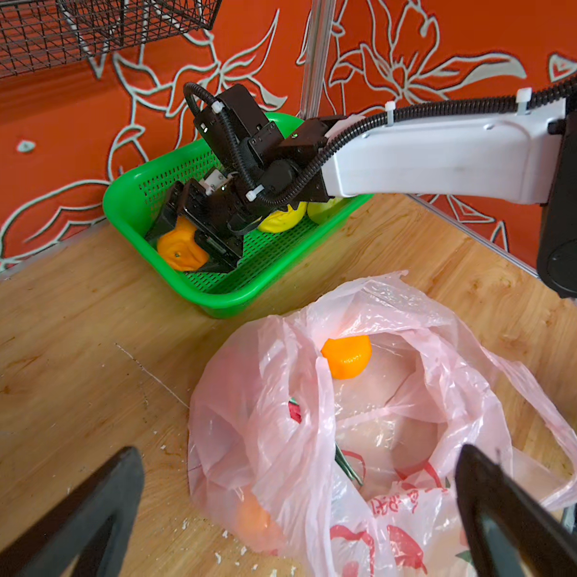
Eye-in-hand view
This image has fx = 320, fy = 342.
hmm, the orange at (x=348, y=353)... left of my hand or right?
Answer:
right
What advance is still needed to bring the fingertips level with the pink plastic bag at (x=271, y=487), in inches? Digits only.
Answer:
2.7
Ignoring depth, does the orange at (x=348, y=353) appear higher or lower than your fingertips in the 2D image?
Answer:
higher
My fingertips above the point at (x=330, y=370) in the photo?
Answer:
no
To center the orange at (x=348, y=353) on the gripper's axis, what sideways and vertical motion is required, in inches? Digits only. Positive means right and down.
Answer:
2.6, 6.5
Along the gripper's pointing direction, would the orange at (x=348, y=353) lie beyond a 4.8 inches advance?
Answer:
yes
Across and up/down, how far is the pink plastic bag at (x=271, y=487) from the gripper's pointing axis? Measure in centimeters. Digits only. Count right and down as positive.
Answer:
-1.5, 12.0
